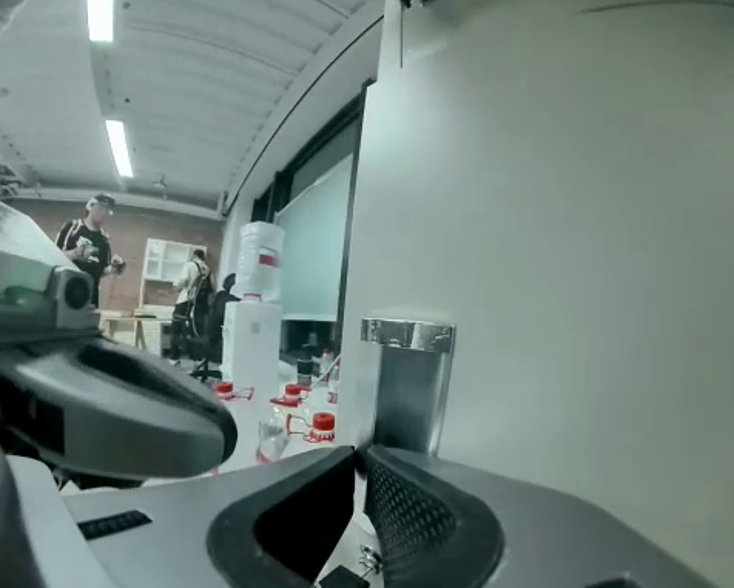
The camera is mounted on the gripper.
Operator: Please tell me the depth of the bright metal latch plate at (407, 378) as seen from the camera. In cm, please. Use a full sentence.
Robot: The range from the camera to the bright metal latch plate at (407, 378) is 10 centimetres.
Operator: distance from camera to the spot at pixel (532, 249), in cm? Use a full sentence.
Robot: The z-distance from the camera to the spot at pixel (532, 249) is 10 centimetres.
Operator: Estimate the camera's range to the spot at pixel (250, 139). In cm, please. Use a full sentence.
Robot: The distance from the camera to the spot at pixel (250, 139) is 245 centimetres.
